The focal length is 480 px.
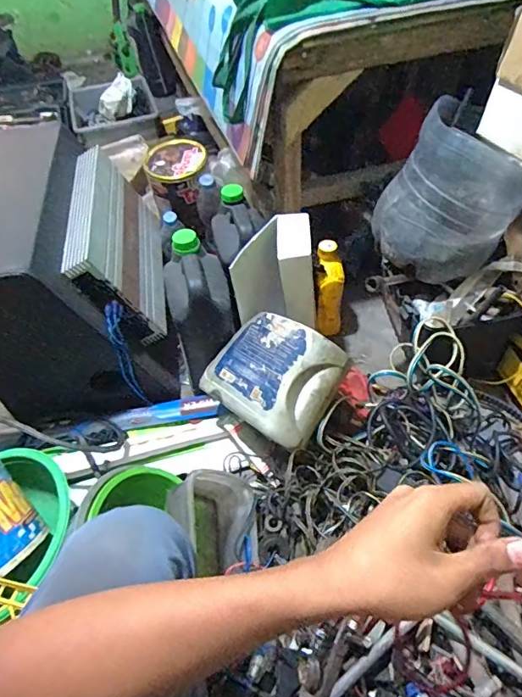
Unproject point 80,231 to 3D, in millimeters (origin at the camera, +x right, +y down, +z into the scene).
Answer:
(-345, -223, 913)

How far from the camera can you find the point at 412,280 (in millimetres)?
953

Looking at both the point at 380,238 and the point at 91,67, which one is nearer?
the point at 380,238

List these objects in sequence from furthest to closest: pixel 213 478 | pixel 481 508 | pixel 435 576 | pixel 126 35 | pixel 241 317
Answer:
pixel 126 35, pixel 241 317, pixel 213 478, pixel 481 508, pixel 435 576

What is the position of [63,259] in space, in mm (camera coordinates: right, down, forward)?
(-349, -155, 843)

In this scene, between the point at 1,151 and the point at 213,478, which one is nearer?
the point at 213,478

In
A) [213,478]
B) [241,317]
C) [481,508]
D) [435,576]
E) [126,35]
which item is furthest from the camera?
[126,35]

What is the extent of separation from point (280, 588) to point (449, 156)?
2.477ft

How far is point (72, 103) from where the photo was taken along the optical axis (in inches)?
71.39

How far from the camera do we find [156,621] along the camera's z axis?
30.6 cm

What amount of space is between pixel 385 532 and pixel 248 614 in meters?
0.103

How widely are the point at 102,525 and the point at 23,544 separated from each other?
1.282 ft

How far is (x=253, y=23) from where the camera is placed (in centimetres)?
83.1

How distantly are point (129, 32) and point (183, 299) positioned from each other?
5.725 feet

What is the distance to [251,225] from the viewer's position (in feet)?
3.024

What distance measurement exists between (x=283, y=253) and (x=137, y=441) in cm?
45.6

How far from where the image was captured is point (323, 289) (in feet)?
3.396

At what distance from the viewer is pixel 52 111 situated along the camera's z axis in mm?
1786

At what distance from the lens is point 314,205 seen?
1.070m

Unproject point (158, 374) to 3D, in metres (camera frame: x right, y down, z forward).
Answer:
(-0.221, 0.057, 1.027)

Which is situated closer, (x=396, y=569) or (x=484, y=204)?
(x=396, y=569)

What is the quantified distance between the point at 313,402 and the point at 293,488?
15.3cm

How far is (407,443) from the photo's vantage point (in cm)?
87.6
